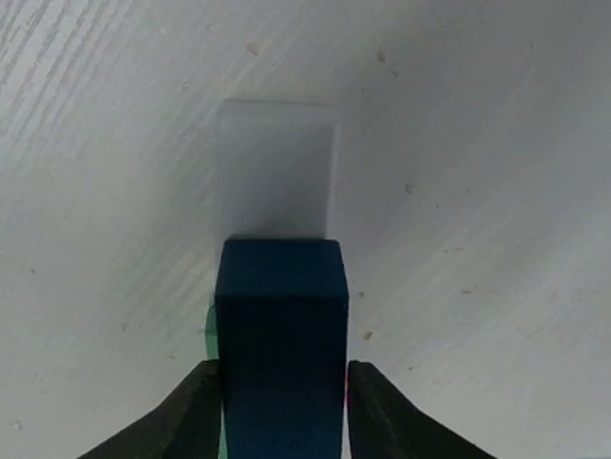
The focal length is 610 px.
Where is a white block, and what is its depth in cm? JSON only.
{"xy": [278, 169], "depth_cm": 16.0}
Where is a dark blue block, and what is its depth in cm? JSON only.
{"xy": [280, 353], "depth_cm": 13.6}
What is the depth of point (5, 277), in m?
0.175
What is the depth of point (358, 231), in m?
0.173
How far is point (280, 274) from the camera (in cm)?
14.0
